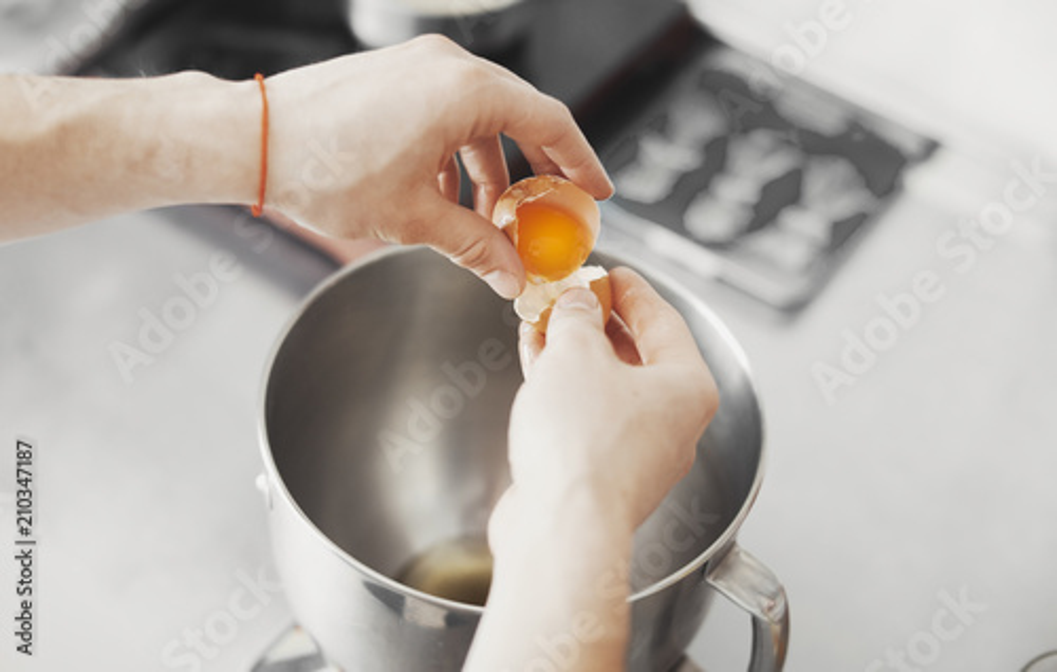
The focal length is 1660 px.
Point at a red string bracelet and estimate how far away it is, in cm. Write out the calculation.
Location: (263, 146)
Edges: (258, 216), (263, 77)
Size in the image = sqrt((263 - 258)**2 + (216 - 77)**2) = 139 px
Actual size ~ 6.4 cm
Depth = focal length * actual size / size in the image = 1660 * 6.4 / 139 = 76.4 cm
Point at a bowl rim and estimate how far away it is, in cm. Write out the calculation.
Location: (464, 605)
Edges: (256, 419), (764, 440)
Size in the image = sqrt((764 - 256)**2 + (440 - 419)**2) = 508 px
Actual size ~ 21.2 cm
Depth = focal length * actual size / size in the image = 1660 * 21.2 / 508 = 69.3 cm
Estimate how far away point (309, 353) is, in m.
0.777
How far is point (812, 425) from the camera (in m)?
0.936
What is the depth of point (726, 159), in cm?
104.1
